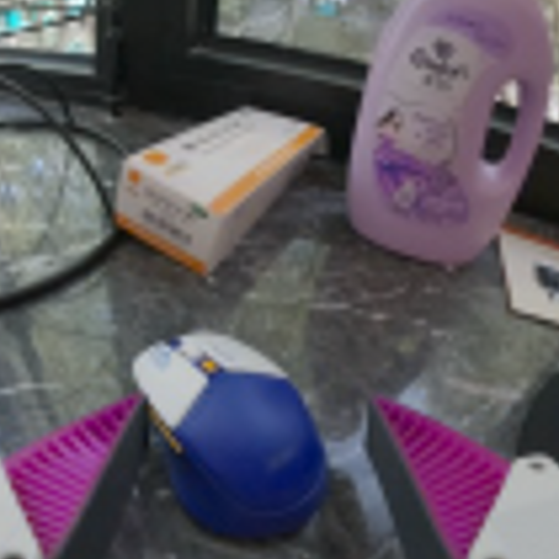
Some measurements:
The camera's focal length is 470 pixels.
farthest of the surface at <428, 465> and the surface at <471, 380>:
the surface at <471, 380>
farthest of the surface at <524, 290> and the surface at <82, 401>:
the surface at <524, 290>
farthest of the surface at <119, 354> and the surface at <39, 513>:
the surface at <119, 354>
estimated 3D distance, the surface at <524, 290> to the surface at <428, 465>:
26.1 cm
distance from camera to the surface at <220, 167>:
28.9 cm
